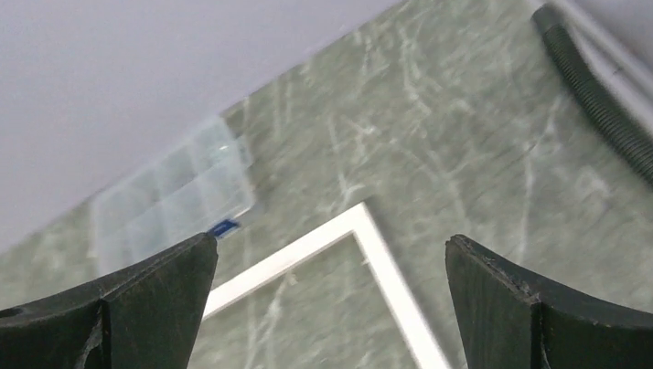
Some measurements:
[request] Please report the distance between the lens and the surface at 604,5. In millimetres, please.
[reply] roughly 364mm
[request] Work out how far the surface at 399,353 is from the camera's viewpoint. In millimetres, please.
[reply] roughly 328mm
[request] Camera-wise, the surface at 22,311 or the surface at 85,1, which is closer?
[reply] the surface at 22,311
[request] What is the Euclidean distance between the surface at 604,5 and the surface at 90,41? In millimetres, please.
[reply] roughly 497mm
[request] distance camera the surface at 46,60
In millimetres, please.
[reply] roughly 403mm
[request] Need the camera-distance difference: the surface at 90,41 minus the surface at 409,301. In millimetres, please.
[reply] roughly 79mm
